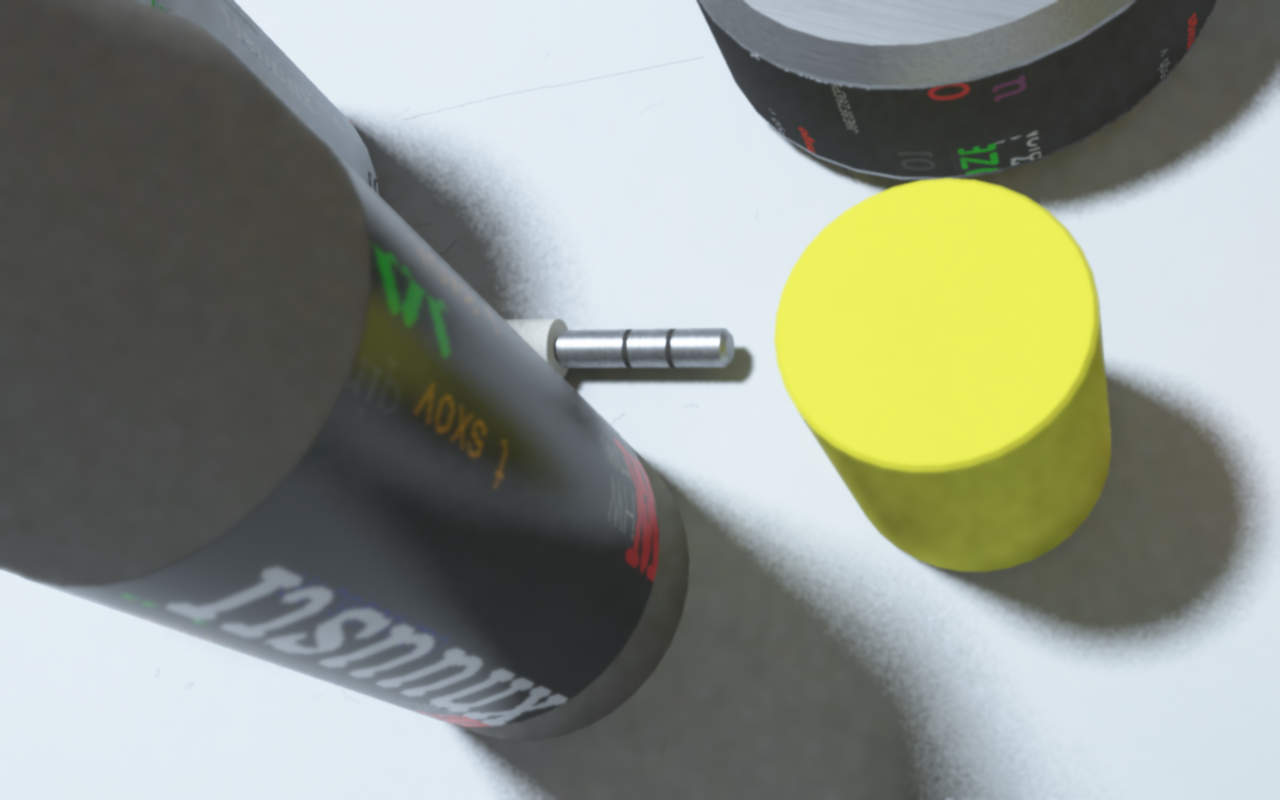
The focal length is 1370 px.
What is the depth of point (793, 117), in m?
0.219
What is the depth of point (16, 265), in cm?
9.7
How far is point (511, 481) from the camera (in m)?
0.154
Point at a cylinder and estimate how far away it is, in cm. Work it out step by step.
Pixel: (952, 370)
Endpoints: (786, 390), (1104, 362)
Apparent span = √((1104 - 786)² + (390 - 362)²) = 319 px
True span ≈ 3.7 cm
Distance from the camera = focal length · true span / apparent span = 1370 · 3.7 / 319 = 15.9 cm
